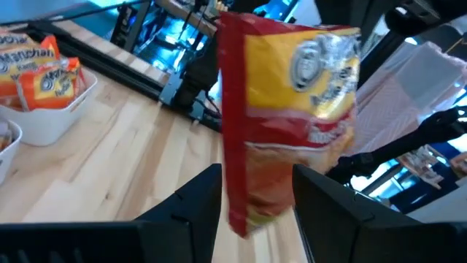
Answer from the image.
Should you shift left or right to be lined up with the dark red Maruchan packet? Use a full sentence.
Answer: Relative to the end effector, the dark red Maruchan packet falls on the right.
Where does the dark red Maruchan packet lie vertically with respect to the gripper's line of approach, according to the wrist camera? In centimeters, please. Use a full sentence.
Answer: In the gripper's frame, the dark red Maruchan packet's up/down displacement from the approach line is 4.8 cm up.
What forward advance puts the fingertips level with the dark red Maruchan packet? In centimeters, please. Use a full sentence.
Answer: The forward offset of the dark red Maruchan packet from the gripper's fingertips along the gripper's axis is 2.2 cm.
